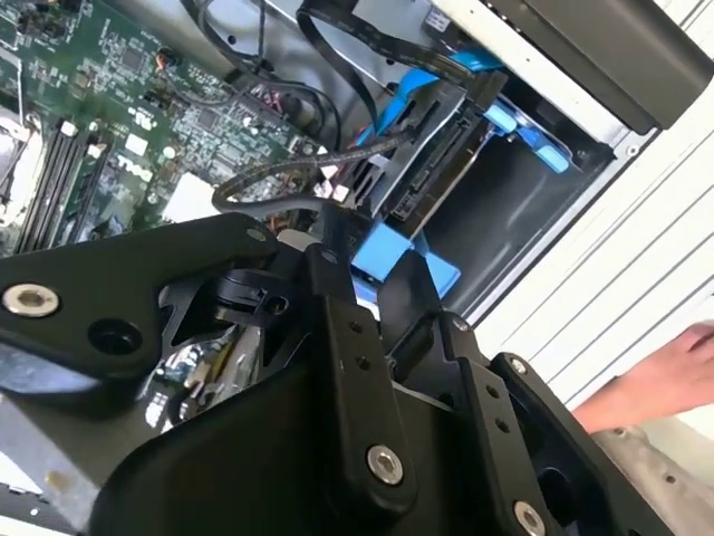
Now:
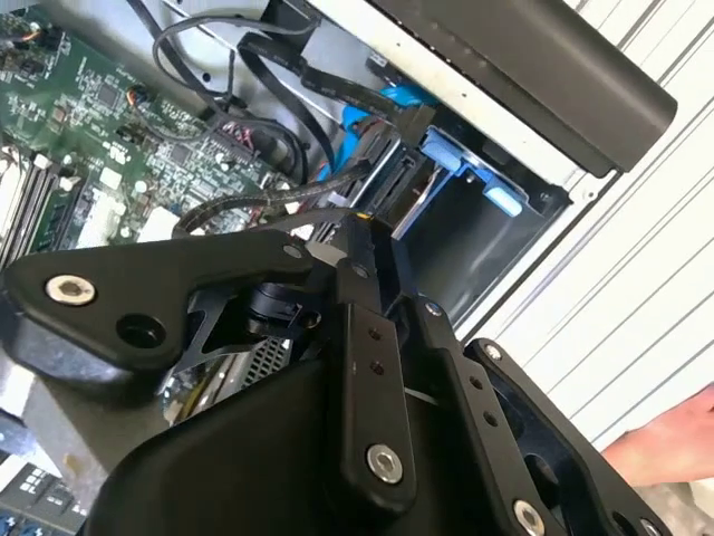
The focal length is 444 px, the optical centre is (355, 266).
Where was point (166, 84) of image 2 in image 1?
[191, 47]
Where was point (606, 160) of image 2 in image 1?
[649, 118]
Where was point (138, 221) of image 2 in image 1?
[165, 187]
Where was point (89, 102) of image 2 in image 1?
[113, 66]
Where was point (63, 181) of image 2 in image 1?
[91, 149]
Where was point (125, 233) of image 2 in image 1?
[152, 200]
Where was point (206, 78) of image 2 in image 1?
[232, 40]
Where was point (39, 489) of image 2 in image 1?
hidden
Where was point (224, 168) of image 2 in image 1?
[254, 132]
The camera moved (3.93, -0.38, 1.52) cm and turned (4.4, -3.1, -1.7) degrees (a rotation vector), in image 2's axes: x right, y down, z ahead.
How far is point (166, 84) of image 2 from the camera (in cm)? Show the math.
In image 1: (191, 47)
Lens distortion: small
With the camera's turn undone = (191, 47) rotated by (-4.4, 3.1, 1.7) degrees = (228, 87)
Shift in x = 228 − 166 = 62 px
Pixels from centre = 228 − 355 = -127 px
Depth = (focal length × move right − pixels from centre × move ahead) ÷ shift = (444 × 3.93 − (-127) × 1.52) ÷ 62 = (1744.92 − (-193.04)) ÷ 62 = 1937.96 ÷ 62 = 31.3 cm
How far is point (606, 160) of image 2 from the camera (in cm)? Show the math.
In image 1: (649, 118)
Lens distortion: small
With the camera's turn undone = (649, 118) rotated by (-4.4, 3.1, 1.7) degrees = (682, 159)
Shift in x = 682 − 606 = 76 px
Pixels from centre = 682 − 355 = 327 px
Depth = (focal length × move right − pixels from centre × move ahead) ÷ shift = (444 × 3.93 − 327 × 1.52) ÷ 76 = (1744.92 − 497.04) ÷ 76 = 1247.88 ÷ 76 = 16.4 cm
